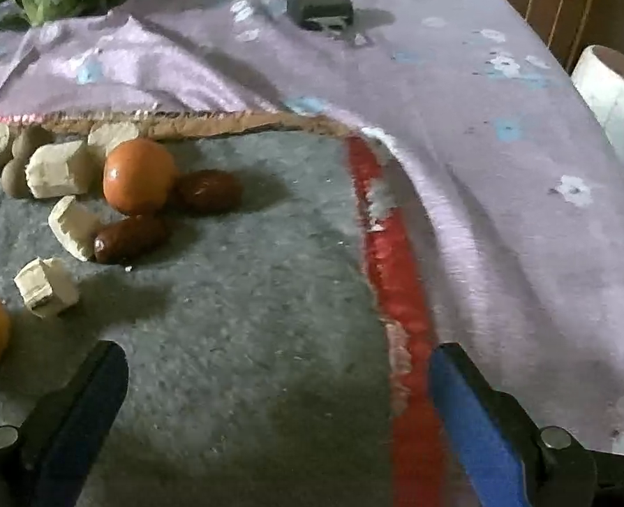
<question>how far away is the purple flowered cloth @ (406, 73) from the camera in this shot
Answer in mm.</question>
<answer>279</answer>
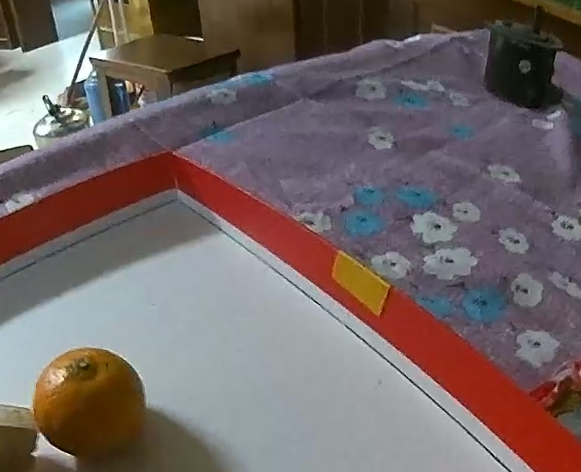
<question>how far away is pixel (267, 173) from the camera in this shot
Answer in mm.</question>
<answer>296</answer>
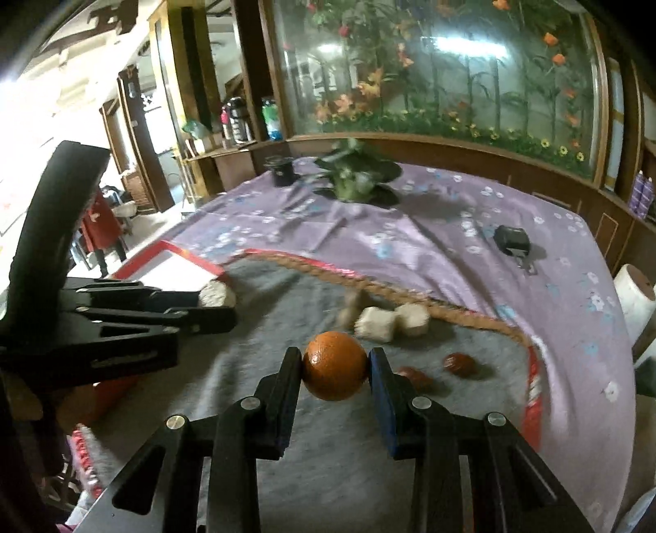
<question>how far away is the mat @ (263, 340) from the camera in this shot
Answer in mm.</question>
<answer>234</answer>
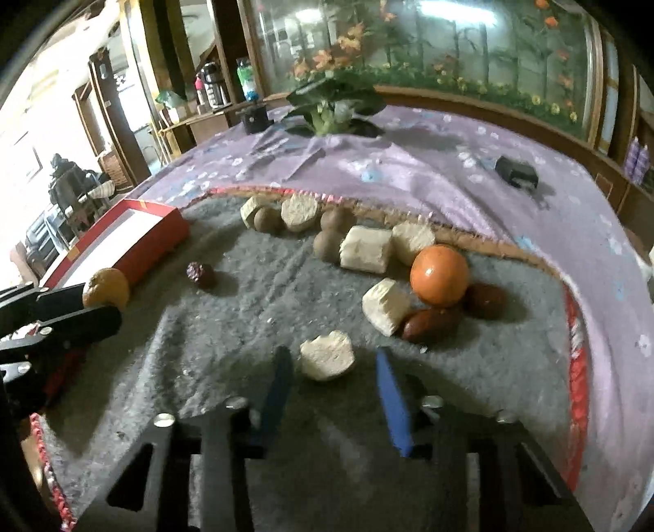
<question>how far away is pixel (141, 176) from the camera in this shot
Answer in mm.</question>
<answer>2627</answer>
